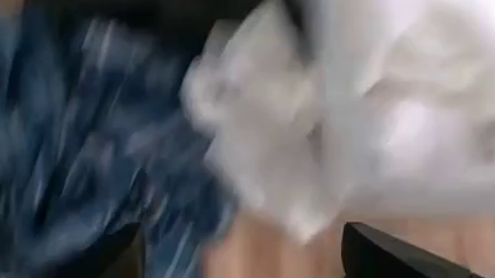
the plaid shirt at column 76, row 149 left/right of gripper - Left.
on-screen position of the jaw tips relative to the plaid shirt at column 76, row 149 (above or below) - Below.
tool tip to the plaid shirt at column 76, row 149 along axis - 27 centimeters.
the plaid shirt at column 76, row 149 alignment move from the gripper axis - Left by 13 centimeters; down by 6 centimeters.
